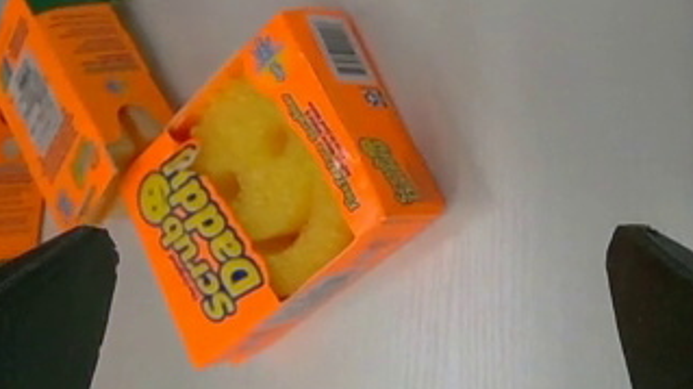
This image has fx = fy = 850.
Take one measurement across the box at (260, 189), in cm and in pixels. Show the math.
Actual size ≈ 13.9 cm
Edge pixels: (154, 271), (388, 93)
Apparent size = sqrt((388 - 154)^2 + (271 - 93)^2) = 294 px
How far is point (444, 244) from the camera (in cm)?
35.6
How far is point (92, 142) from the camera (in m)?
0.407
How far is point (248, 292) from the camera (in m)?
0.365
